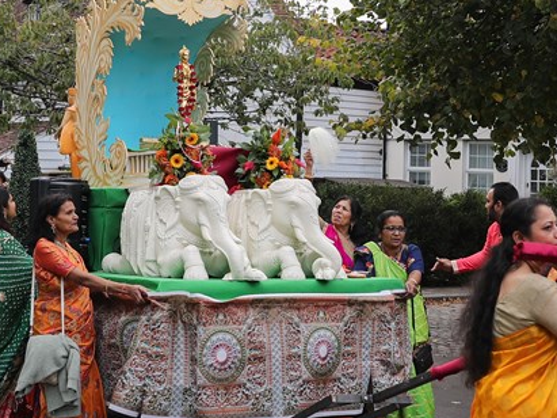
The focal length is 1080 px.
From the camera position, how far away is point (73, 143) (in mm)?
8350

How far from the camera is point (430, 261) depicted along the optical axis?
23112 mm

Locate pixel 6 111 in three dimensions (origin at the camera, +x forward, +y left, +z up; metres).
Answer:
(25.10, 6.44, 2.29)

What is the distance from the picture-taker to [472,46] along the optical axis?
11.6m

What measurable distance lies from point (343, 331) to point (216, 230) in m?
0.98

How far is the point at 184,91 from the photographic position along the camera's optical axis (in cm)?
788

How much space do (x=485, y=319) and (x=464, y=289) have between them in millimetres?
17413

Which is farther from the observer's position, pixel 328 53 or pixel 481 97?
pixel 328 53

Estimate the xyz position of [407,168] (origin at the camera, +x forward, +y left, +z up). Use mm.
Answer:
(30787, -3578, 1112)

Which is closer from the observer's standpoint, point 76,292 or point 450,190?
point 76,292

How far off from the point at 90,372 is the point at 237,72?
1751cm

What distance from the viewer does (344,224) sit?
25.8 feet

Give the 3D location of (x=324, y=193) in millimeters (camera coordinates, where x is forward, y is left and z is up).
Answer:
(23451, -968, 329)

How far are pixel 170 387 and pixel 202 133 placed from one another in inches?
75.7

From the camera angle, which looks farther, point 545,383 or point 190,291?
point 190,291

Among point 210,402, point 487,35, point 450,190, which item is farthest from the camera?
point 450,190

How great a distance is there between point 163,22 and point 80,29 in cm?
81

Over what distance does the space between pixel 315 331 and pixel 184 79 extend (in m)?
2.46

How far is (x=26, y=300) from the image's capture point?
671 centimetres

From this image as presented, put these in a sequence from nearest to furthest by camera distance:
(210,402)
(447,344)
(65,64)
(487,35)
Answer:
(210,402)
(487,35)
(447,344)
(65,64)

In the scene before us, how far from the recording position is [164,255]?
21.7 feet

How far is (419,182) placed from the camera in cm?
3049

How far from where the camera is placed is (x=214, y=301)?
19.8 ft
